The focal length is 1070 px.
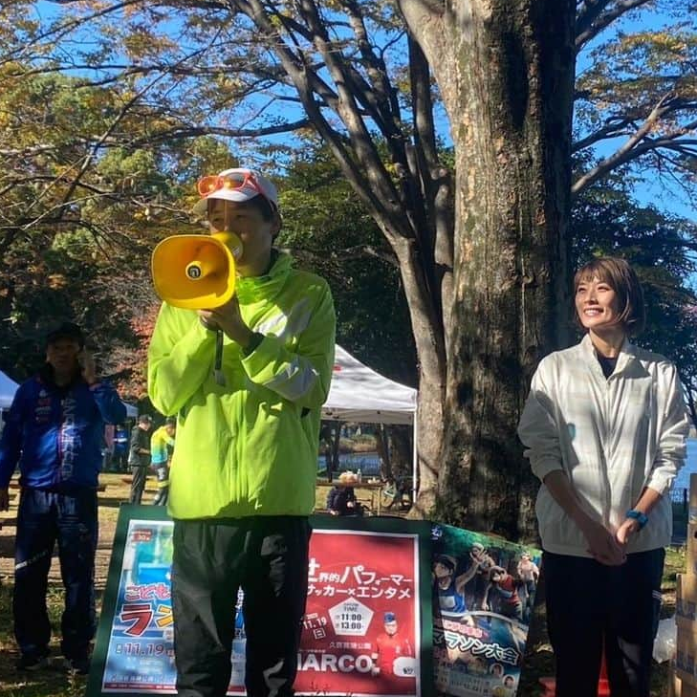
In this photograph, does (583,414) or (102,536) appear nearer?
(583,414)

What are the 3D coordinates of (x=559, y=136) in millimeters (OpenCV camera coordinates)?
(1189, -1193, 6004)

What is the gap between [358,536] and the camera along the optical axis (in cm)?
509

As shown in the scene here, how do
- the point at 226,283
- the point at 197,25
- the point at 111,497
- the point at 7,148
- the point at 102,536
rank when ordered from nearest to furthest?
the point at 226,283 < the point at 7,148 < the point at 197,25 < the point at 102,536 < the point at 111,497

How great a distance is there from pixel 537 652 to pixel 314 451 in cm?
306

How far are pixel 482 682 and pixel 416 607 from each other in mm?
461

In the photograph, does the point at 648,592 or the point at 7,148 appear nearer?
the point at 648,592

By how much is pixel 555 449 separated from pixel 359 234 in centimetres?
2113

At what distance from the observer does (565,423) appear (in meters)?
3.69

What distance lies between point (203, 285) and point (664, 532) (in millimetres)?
1812

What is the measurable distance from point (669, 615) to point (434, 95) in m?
7.61

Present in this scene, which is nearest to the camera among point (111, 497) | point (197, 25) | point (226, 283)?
point (226, 283)

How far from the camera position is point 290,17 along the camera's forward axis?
1215 cm

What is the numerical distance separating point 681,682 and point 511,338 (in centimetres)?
193

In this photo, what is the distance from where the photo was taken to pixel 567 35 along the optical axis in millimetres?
6127

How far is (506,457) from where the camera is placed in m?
5.59

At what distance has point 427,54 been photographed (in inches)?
265

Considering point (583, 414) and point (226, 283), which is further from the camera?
point (583, 414)

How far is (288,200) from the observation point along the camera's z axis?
78.2 ft

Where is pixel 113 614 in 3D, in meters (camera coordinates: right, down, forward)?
(-1.10, 1.24, 5.03)

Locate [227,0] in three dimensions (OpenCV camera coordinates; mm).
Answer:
(-1376, -3961, 12403)

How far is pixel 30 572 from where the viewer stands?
5.84 m

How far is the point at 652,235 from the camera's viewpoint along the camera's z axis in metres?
22.7
